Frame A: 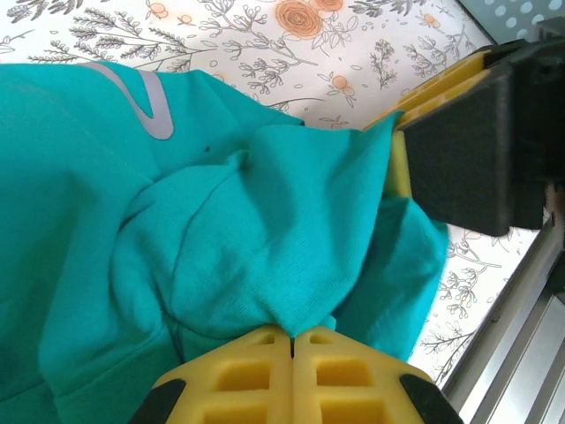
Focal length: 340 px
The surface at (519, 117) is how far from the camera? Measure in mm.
112 mm
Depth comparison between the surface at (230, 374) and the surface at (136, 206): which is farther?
the surface at (136, 206)
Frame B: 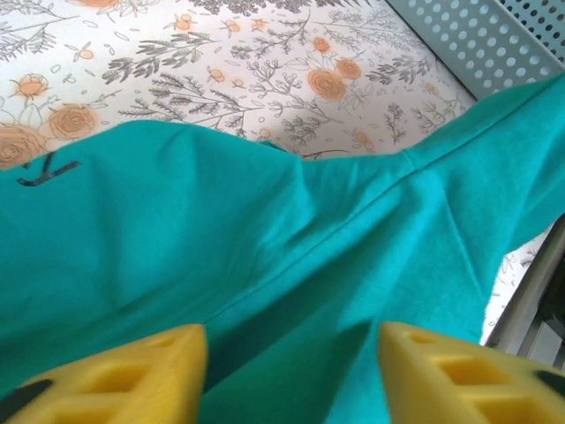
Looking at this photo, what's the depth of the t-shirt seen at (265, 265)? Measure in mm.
109 mm
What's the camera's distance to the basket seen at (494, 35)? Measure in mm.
358 mm
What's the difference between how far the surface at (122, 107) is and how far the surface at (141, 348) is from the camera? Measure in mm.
175 mm
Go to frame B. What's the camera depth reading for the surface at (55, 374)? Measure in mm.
67 mm
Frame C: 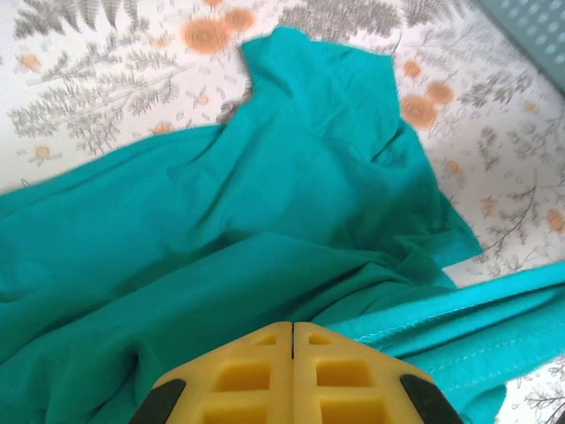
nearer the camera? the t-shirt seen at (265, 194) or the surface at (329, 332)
the surface at (329, 332)
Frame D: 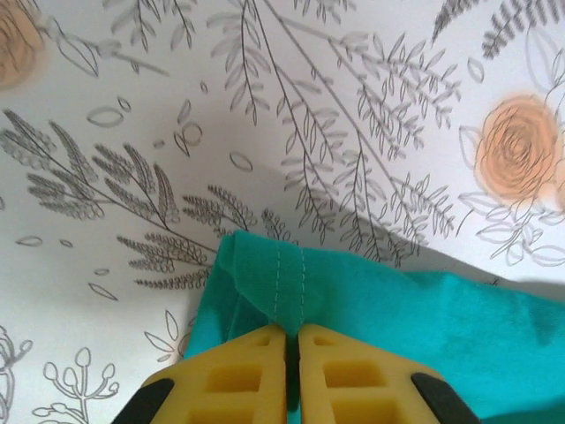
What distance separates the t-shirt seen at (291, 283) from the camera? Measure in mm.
102 mm
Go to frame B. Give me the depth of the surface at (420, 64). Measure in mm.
402 mm
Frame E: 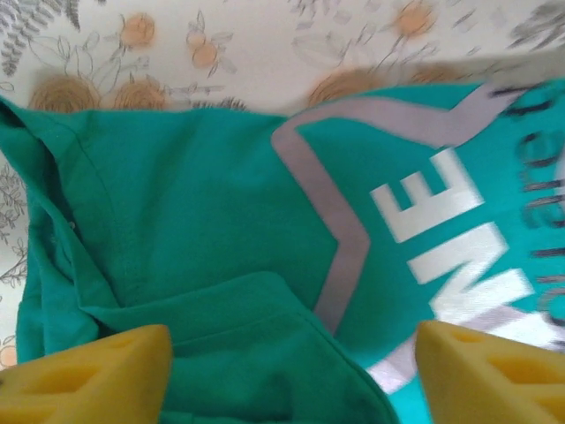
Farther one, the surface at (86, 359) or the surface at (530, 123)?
the surface at (530, 123)
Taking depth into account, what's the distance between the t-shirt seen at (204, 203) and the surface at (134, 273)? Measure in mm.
39 mm
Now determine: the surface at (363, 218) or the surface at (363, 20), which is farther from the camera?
the surface at (363, 20)
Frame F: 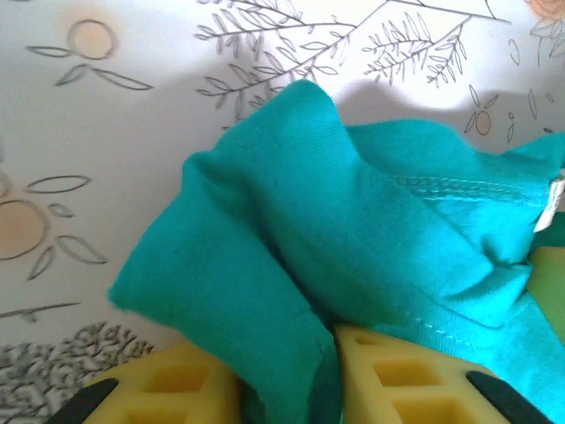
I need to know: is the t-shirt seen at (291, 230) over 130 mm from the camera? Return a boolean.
false
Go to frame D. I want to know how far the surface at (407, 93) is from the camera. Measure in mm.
116 mm
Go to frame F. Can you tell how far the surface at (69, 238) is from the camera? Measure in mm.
73 mm
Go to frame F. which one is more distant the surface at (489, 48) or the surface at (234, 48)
the surface at (489, 48)
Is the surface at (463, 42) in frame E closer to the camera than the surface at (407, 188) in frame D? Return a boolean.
false
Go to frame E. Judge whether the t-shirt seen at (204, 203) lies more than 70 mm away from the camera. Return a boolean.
true
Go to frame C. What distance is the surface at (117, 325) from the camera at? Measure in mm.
167 mm
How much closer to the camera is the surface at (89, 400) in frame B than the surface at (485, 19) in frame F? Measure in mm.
68 mm
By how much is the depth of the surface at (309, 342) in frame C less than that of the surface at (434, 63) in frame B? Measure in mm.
334 mm
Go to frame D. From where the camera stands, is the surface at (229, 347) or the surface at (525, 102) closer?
the surface at (229, 347)
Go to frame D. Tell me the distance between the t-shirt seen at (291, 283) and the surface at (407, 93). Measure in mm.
74 mm
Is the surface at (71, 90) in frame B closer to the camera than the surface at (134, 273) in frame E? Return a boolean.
false
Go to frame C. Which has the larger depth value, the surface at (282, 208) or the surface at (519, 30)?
the surface at (519, 30)
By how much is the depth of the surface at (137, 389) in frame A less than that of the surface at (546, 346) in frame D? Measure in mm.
25 mm
